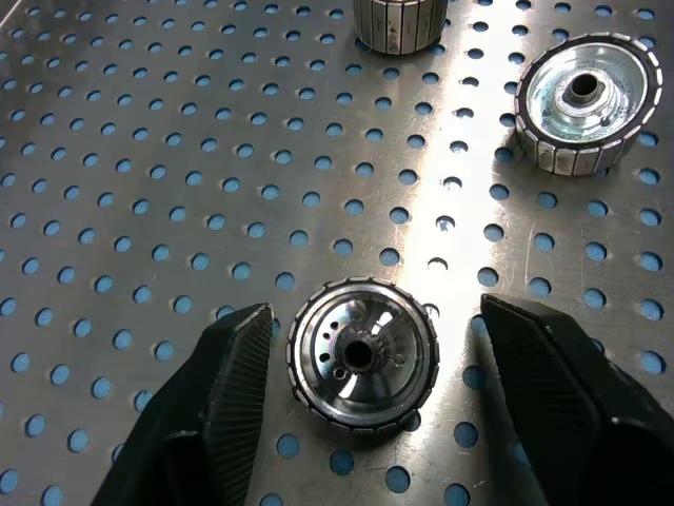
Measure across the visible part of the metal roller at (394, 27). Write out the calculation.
Real size ~ 3.4 cm
Opposite edges: (355, 27), (442, 27)
Size in the image = 442 - 355 = 87 px
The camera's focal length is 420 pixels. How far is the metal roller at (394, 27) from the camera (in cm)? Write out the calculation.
Distance = focal length * real size / size in the image = 420 * 3.4 / 87 = 16.4 cm
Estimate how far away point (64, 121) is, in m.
0.173
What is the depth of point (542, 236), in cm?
12.7
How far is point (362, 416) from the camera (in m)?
0.096
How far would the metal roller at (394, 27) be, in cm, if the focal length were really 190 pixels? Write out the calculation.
Distance = focal length * real size / size in the image = 190 * 3.4 / 87 = 7.4 cm
